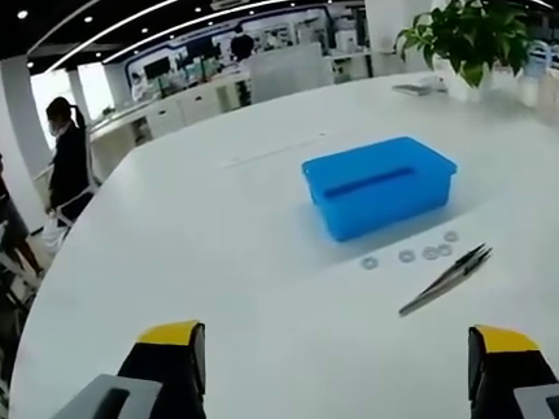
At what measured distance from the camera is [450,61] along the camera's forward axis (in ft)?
1.75

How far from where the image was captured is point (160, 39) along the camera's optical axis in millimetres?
4509

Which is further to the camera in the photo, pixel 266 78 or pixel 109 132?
pixel 109 132

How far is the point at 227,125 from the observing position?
87.2 cm

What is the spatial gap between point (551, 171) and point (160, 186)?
779 mm

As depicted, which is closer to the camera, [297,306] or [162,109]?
[297,306]

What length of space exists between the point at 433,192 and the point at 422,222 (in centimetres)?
3.9

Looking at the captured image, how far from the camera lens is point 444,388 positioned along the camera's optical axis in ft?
0.46

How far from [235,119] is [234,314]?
30.62 inches

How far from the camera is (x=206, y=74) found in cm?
485.2

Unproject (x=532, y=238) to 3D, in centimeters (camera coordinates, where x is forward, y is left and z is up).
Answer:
(20.6, -27.6, -3.8)

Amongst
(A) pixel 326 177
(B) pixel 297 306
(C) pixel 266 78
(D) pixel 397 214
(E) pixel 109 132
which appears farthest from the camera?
(E) pixel 109 132

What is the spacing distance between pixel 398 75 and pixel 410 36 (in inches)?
17.86

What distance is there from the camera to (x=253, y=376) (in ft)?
0.65

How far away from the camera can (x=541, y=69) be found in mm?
401

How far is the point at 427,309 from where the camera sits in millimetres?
201

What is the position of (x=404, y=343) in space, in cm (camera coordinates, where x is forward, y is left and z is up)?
(18.4, -9.4, -11.0)

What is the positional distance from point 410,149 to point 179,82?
5291mm

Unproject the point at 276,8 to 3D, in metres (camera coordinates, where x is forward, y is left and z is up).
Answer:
(4.248, 0.264, 3.828)

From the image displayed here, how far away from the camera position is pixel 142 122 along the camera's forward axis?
10.665ft

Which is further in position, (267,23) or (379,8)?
(267,23)

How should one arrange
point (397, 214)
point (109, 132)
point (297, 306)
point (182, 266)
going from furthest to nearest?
1. point (109, 132)
2. point (182, 266)
3. point (397, 214)
4. point (297, 306)

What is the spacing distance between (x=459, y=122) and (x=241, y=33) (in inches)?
208.47
